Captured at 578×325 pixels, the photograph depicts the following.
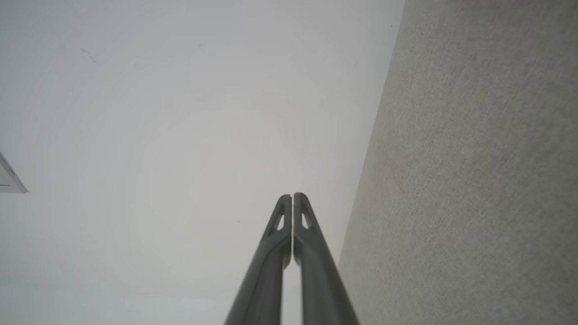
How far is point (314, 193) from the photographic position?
28.17 inches

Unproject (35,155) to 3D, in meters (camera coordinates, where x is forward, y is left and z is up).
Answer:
(0.594, 0.706, 0.017)

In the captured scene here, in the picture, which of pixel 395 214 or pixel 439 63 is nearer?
pixel 439 63

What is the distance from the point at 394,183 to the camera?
28.9cm

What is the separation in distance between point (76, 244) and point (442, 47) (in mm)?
1186

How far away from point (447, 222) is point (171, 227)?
2.630 ft

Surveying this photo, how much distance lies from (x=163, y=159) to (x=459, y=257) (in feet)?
2.23

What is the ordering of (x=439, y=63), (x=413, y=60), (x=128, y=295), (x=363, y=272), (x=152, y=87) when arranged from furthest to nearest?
1. (x=128, y=295)
2. (x=152, y=87)
3. (x=363, y=272)
4. (x=413, y=60)
5. (x=439, y=63)

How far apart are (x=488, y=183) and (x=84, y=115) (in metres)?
0.79

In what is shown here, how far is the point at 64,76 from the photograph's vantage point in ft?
1.68

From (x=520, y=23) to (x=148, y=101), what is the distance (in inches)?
25.71

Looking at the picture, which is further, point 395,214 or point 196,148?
point 196,148

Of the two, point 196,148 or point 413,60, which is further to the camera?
point 196,148

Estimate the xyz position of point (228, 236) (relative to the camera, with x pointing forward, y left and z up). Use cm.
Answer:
(79.3, 21.3, -26.3)

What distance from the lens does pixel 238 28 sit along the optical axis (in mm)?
490

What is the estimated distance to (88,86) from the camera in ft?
1.73

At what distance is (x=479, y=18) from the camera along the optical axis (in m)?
0.17

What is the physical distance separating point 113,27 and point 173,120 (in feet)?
0.75

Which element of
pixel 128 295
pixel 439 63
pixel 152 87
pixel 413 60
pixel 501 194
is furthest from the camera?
pixel 128 295

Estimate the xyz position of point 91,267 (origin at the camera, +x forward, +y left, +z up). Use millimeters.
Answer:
(878, 798, -428)

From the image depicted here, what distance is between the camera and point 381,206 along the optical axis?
326 mm

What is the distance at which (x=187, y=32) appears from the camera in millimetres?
485

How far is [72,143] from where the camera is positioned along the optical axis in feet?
1.97
